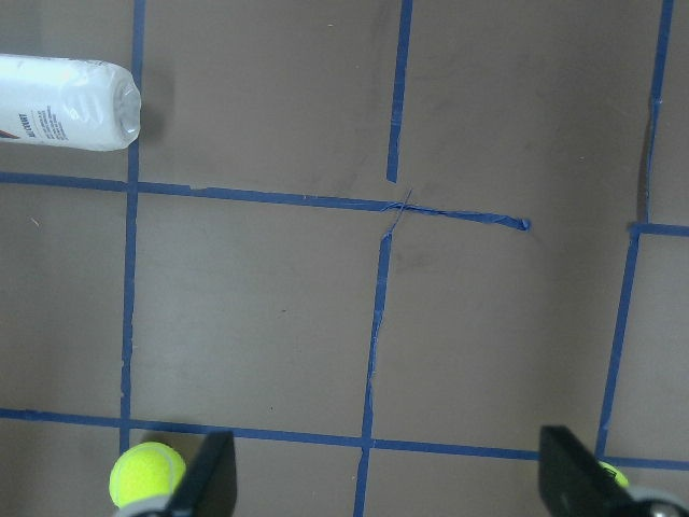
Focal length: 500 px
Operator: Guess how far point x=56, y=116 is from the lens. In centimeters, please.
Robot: ~40.1 cm.
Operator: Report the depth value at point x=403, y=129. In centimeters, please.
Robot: ~46.4 cm.
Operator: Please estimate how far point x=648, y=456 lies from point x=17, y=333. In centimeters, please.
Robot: ~64.7 cm.
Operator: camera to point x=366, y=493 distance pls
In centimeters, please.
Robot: ~51.5 cm.
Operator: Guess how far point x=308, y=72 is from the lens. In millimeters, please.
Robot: ~457 mm.
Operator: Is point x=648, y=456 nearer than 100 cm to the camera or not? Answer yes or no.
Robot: Yes.
